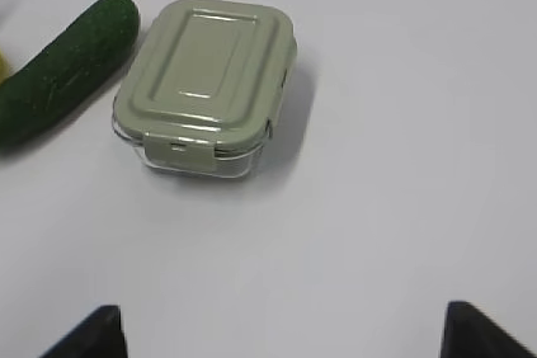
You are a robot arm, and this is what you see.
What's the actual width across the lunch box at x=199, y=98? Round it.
4 inches

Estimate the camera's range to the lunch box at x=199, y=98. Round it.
16 inches

